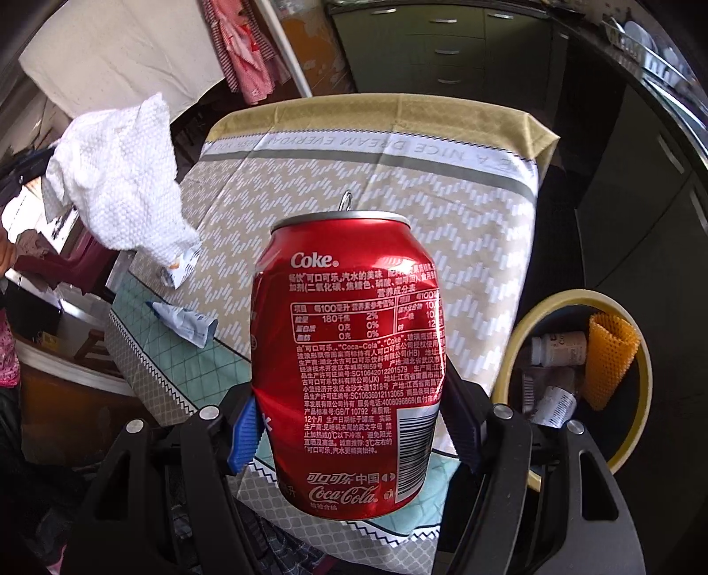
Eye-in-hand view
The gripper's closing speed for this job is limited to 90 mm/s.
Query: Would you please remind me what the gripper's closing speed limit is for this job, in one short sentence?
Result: The gripper's closing speed is limited to 90 mm/s.
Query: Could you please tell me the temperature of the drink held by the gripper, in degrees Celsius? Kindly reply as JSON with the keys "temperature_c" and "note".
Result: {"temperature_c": null, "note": "The drink's temperature can't be told from a photo."}
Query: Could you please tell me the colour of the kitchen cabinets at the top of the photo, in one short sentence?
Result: The kitchen cabinets at the top are dark green.
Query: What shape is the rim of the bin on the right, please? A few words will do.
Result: Round, like a circle
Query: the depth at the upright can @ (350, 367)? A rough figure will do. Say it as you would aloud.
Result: eighty-two millimetres
